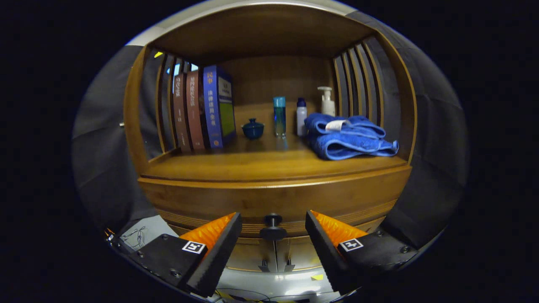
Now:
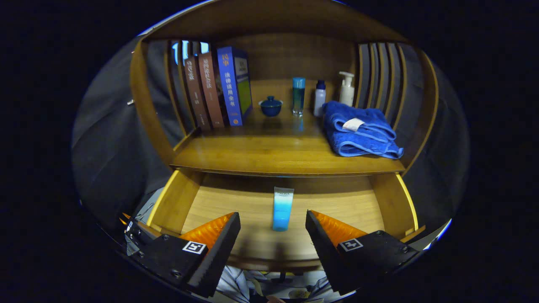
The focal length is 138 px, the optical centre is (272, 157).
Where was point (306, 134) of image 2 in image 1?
[290, 149]
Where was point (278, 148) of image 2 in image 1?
[257, 160]
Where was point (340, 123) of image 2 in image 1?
[322, 126]
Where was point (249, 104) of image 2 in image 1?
[232, 130]
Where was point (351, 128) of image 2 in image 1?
[334, 127]
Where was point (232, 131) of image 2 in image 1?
[212, 152]
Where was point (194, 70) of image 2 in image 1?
[181, 86]
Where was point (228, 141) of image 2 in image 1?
[206, 157]
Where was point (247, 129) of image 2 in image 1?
[227, 148]
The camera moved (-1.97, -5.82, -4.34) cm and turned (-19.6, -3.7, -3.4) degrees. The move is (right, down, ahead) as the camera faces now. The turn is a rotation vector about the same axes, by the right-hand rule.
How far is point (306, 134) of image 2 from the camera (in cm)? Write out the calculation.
Same point in image 1: (290, 149)
Lens distortion: small
Corrected for the turn = (290, 149) rotated by (19.6, 3.7, 3.4) degrees = (303, 100)
Disparity in y = 100 - 134 = -34 px
Pixels from centre = 100 - 157 = -57 px
Depth = (focal length * move down - pixels from centre * move ahead) / disparity = (138 * (-5.82) - (-57) * (-4.34)) / (-34) = (-803.16 - 247.38) / (-34) = -1050.54 / (-34) = 30.9 cm
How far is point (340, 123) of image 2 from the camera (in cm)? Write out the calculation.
Same point in image 1: (322, 126)
Lens distortion: too large to triangulate
Depth by eye: about 24.0 cm
